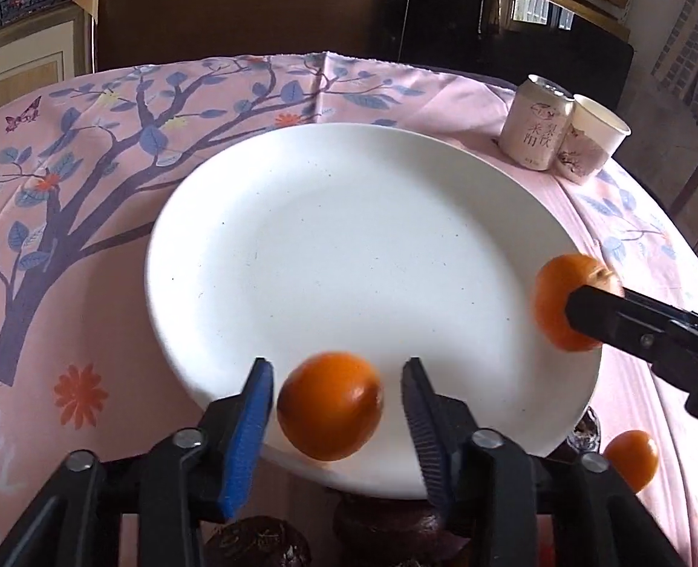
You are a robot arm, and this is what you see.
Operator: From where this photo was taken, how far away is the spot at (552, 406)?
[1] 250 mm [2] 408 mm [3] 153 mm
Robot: 3
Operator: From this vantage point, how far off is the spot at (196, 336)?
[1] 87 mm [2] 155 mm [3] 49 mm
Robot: 2
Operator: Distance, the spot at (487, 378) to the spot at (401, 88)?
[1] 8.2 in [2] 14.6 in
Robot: 2
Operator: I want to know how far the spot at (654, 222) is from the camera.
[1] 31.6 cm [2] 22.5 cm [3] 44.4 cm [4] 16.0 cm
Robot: 1
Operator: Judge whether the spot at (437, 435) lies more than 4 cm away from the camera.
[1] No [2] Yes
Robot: 2
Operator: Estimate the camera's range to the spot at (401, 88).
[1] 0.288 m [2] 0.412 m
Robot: 2
